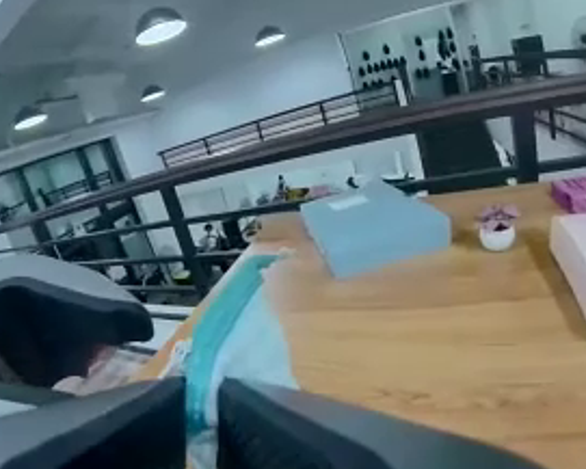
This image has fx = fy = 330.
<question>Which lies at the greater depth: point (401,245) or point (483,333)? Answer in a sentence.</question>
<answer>That's point (401,245).</answer>
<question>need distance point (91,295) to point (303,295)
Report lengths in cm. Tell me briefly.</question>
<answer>About 50.2 cm apart.</answer>
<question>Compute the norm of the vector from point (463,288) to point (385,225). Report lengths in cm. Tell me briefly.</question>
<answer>Estimated: 19.5 cm.</answer>
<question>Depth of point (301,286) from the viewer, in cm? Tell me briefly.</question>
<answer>64.0 cm, roughly.</answer>
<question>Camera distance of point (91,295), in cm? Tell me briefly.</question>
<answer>Depth: 12.6 cm.</answer>
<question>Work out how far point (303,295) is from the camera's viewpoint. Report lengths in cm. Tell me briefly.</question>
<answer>Roughly 60.9 cm.</answer>
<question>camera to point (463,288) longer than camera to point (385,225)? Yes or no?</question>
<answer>no</answer>
